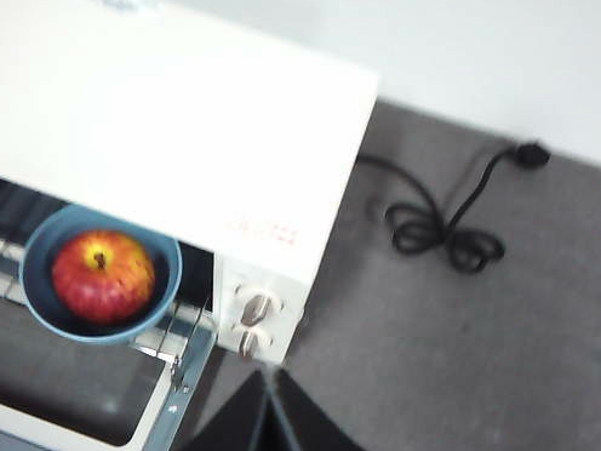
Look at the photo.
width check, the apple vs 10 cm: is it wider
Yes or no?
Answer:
no
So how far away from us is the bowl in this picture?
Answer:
The camera is 44 cm from the bowl.
